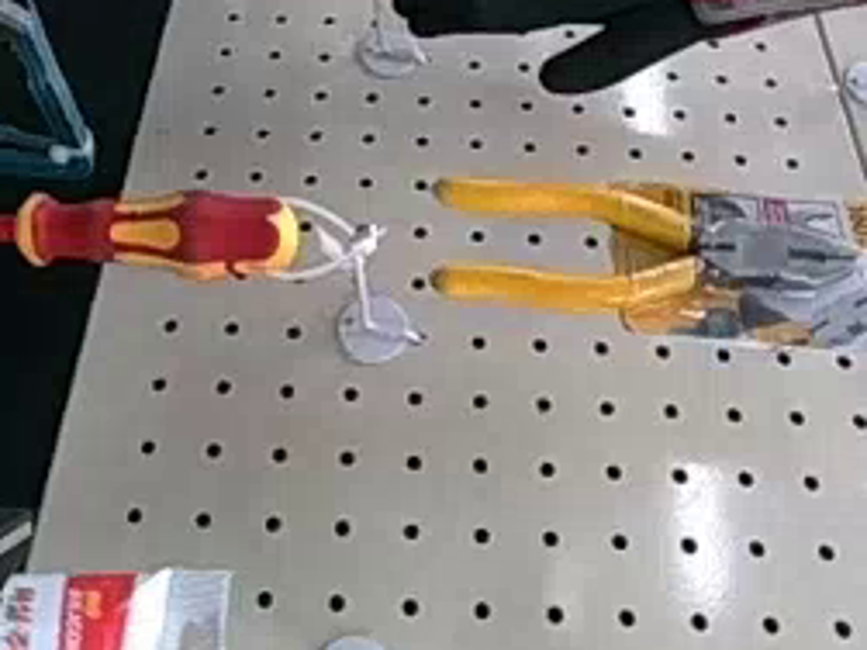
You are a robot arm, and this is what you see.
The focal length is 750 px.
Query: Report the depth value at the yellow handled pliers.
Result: Its depth is about 27.6 cm.
